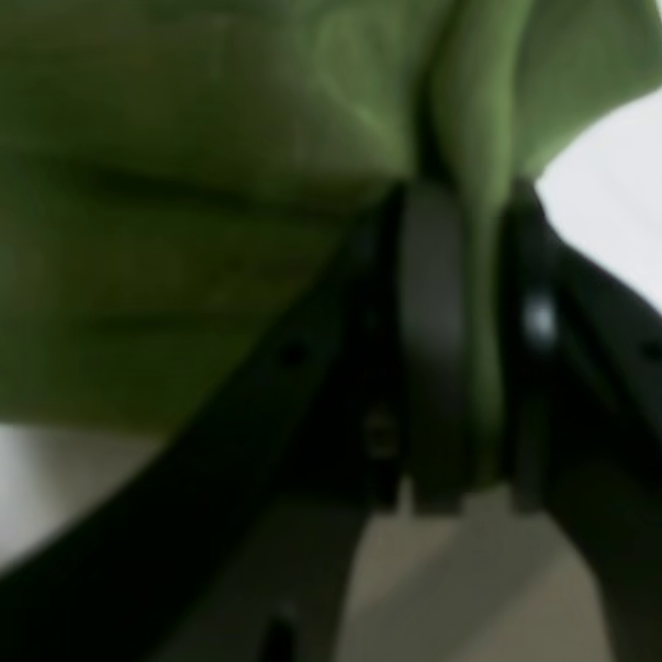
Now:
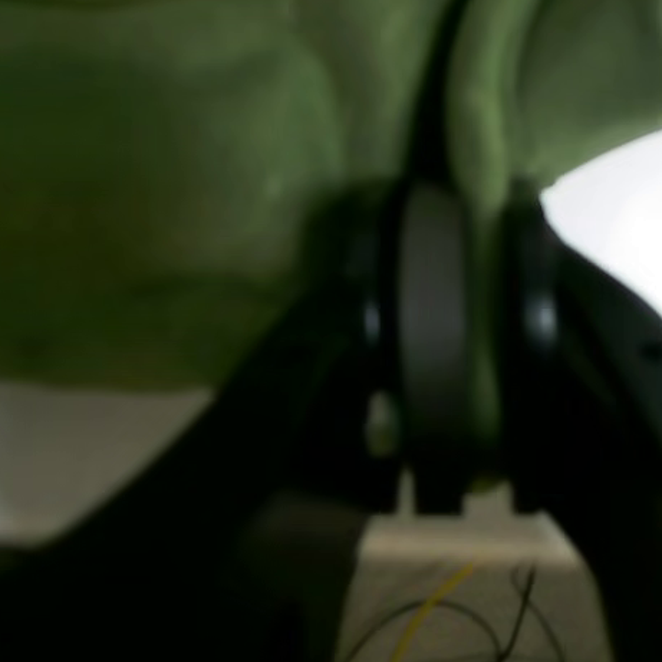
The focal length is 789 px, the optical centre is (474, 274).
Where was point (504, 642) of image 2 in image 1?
out of view
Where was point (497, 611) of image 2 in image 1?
out of view
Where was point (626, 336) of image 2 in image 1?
on the gripper
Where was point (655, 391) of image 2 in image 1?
on the gripper
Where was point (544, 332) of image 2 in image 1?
on the gripper
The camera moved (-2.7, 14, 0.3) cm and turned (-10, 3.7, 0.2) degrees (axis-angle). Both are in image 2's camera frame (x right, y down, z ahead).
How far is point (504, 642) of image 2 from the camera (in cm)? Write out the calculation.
Match in image 1: out of view, so can't triangulate
Estimated depth ≈ 82.6 cm
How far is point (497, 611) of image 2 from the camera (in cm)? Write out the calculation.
Match in image 1: out of view, so can't triangulate
Estimated depth ≈ 82.3 cm
